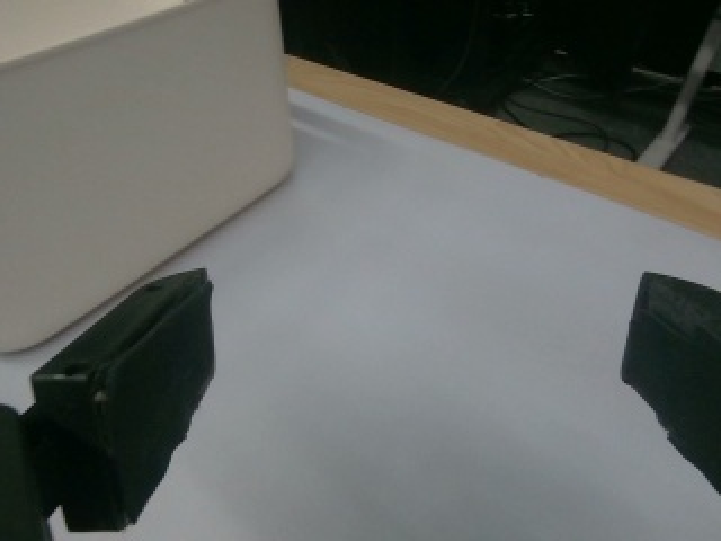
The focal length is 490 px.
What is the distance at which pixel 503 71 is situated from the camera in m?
1.718

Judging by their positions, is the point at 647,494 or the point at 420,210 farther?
the point at 420,210

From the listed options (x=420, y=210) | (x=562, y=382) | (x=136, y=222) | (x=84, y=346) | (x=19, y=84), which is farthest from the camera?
(x=420, y=210)

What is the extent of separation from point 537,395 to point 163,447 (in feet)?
0.702

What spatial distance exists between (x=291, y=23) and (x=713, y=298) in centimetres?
164.6

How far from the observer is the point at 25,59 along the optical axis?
0.201 meters

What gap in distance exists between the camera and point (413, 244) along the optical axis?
0.331m

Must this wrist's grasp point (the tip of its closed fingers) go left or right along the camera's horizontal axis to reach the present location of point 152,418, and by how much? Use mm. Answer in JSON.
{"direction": "left", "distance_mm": 41}

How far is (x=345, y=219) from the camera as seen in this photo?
352 mm

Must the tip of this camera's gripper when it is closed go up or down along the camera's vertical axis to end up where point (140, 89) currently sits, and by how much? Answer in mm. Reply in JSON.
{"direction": "up", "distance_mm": 97}

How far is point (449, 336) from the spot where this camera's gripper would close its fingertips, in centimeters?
17.0

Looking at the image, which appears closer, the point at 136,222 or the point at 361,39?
the point at 136,222

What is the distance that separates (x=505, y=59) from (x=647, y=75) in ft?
1.880

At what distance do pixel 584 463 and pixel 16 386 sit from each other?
0.946 ft

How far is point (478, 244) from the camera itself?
1.078 feet

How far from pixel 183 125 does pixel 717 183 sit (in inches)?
64.02

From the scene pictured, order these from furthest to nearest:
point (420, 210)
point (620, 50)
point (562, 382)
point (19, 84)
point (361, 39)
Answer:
point (620, 50) > point (361, 39) > point (420, 210) > point (562, 382) > point (19, 84)

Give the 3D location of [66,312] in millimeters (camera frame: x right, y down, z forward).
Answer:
(-163, 23, 274)

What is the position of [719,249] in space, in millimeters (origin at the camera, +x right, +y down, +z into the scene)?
(238, -14, 318)

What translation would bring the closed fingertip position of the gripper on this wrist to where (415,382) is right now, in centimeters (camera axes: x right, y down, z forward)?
(1.8, 5.2, 14.3)

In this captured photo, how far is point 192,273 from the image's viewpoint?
0.289 ft

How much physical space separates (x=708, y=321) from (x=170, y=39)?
0.260 metres

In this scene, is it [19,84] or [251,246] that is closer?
[19,84]

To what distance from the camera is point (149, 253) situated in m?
0.301

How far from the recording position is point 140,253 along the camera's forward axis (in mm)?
295

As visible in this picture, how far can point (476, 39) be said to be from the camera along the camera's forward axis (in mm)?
1464

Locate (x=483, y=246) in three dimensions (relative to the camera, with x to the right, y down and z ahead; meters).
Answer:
(0.082, -0.016, 0.327)
